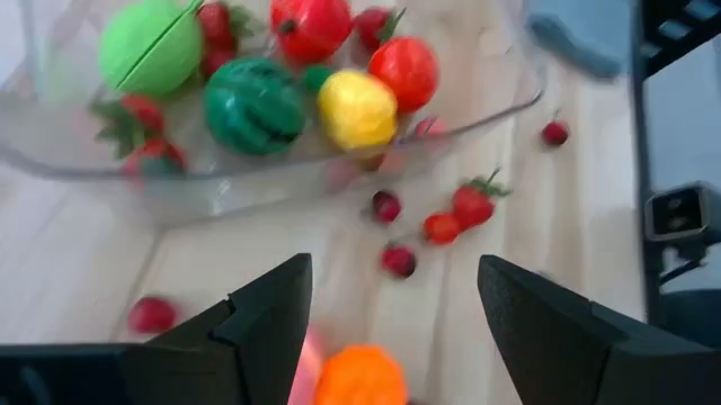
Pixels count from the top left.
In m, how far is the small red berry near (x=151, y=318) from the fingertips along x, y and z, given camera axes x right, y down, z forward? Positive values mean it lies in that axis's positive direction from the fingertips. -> (-0.122, 0.040, 0.081)
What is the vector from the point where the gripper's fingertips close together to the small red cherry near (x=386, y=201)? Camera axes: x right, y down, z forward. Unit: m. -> (0.006, -0.022, 0.145)
